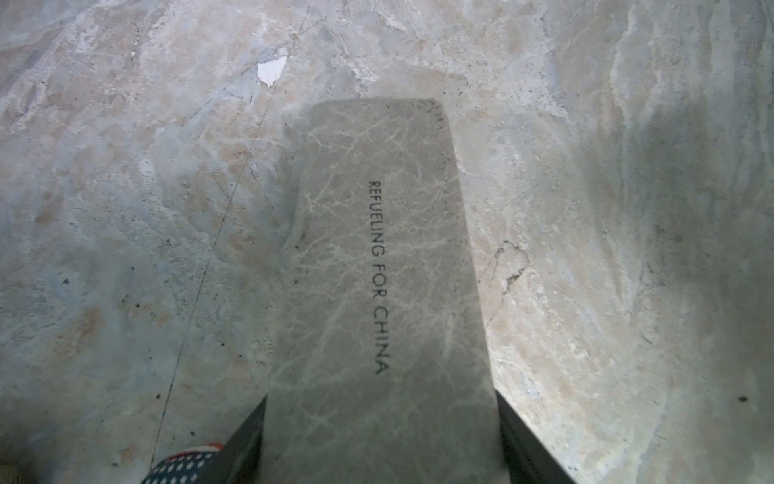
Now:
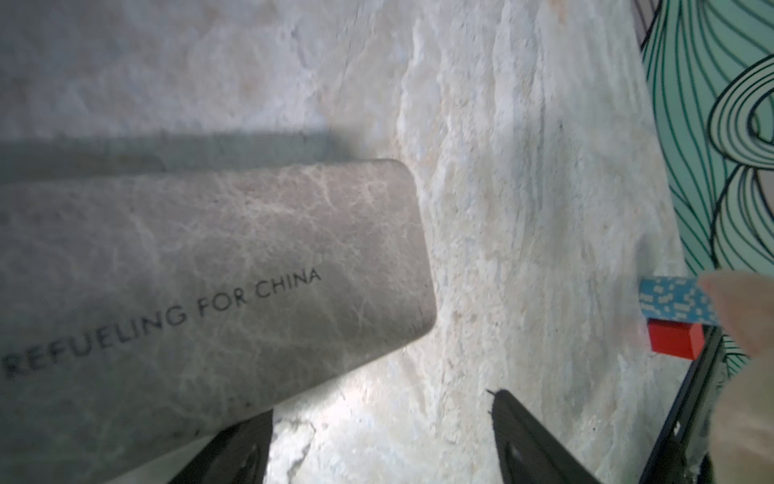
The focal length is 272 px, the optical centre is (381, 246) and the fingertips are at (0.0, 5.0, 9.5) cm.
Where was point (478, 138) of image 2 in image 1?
[690, 89]
